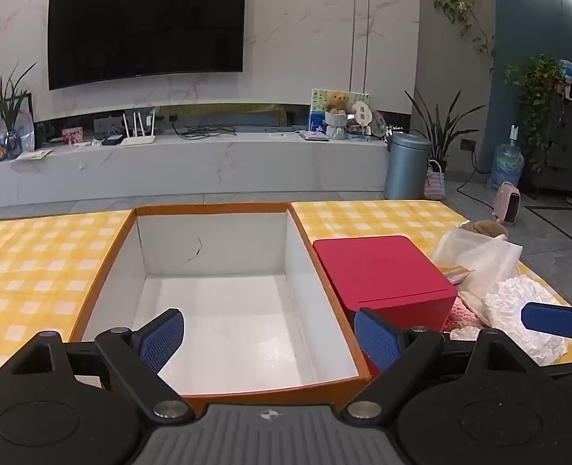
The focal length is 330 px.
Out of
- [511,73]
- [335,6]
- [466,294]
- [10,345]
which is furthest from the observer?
[511,73]

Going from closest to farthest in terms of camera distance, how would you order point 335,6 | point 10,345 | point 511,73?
1. point 10,345
2. point 335,6
3. point 511,73

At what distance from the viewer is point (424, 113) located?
2.12m

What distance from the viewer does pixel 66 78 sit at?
146.9cm

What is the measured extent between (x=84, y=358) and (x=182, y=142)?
176.6cm

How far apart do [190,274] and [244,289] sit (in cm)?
8.3

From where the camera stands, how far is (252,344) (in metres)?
0.37

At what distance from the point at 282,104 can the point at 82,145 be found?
1260 millimetres

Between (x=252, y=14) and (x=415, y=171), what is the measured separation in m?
1.33

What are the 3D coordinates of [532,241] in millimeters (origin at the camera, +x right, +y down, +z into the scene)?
(1481, 50, 1573)

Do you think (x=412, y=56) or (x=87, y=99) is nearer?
(x=87, y=99)

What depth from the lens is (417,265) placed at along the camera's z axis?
33.9 cm

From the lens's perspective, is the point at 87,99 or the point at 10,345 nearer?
the point at 10,345

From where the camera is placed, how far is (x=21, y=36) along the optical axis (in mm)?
1290

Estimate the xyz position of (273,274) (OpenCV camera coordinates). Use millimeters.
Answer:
(-18, 62, 489)

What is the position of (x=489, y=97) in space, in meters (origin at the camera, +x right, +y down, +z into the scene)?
(1.668, -1.092, 2.161)

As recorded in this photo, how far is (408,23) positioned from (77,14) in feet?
6.88

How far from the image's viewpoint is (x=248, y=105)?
192.0 centimetres

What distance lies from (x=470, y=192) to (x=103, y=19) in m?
2.71

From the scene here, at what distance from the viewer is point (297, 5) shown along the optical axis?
5.423 ft

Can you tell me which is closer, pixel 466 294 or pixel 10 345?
pixel 10 345

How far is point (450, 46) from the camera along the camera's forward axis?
1.92 metres

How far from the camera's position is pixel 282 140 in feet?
5.99
